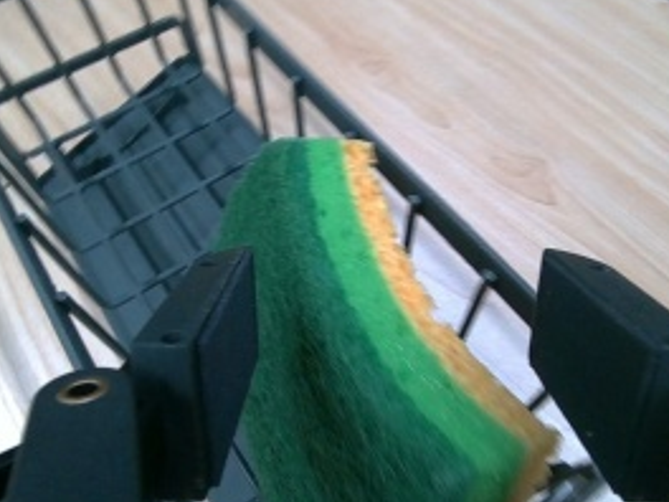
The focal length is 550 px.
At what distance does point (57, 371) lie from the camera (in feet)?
0.735

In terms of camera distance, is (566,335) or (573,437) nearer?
(566,335)

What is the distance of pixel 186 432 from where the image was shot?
70 mm

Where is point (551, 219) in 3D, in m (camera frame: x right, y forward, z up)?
(0.102, 0.255, 0.015)

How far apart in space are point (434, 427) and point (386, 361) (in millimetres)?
13

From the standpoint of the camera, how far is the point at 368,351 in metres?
0.085

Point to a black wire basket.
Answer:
(107, 158)

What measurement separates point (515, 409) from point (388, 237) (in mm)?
37

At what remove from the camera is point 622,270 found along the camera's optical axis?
24.1cm

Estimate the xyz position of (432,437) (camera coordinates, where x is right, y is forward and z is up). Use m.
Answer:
(0.013, 0.074, -0.026)

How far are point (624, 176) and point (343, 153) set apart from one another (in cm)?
20.9

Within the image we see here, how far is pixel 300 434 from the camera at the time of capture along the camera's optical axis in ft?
0.309

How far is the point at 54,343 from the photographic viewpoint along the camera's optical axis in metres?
0.231

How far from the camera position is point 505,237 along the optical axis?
251mm

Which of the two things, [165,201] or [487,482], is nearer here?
[487,482]

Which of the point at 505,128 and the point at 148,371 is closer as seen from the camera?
the point at 148,371

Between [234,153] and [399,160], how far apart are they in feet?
0.392

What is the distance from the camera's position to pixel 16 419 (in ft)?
0.704
